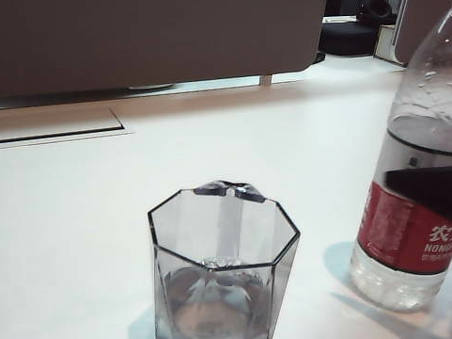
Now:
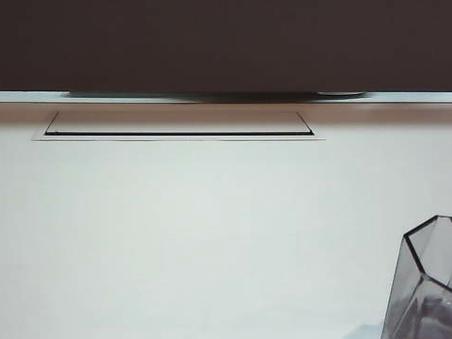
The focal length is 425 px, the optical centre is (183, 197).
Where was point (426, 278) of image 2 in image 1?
[158, 248]
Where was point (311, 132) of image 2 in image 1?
[122, 126]
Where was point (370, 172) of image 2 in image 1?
[174, 158]
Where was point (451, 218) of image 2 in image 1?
[193, 190]
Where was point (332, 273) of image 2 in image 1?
[133, 259]
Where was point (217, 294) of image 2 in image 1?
[14, 306]
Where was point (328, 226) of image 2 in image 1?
[132, 215]
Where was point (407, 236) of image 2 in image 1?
[150, 213]
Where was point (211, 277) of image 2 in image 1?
[9, 290]
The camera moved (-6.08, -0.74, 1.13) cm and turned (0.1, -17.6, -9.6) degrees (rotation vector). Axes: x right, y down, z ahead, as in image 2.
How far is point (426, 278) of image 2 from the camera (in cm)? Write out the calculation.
Match in image 1: (158, 248)
Lens distortion: small
Corrected for the turn = (158, 248) rotated by (-0.1, 17.6, 9.6) degrees = (282, 256)
Shift in x = 282 - 426 = -144 px
Pixels from centre = 282 - 183 = 99 px
Depth = (focal length * move right - pixels from centre * move ahead) / shift = (425 * (-6.08) - 99 * 1.13) / (-144) = (-2584 - 111.87) / (-144) = -2695.87 / (-144) = 18.7 cm
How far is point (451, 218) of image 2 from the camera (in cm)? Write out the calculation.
Match in image 1: (193, 190)
Lens distortion: small
Corrected for the turn = (193, 190) rotated by (-0.1, 17.6, 9.6) degrees = (329, 204)
Shift in x = 329 - 451 = -122 px
Pixels from centre = 329 - 183 = 146 px
Depth = (focal length * move right - pixels from centre * move ahead) / shift = (425 * (-6.08) - 146 * 1.13) / (-122) = (-2584 - 164.98) / (-122) = -2748.98 / (-122) = 22.5 cm
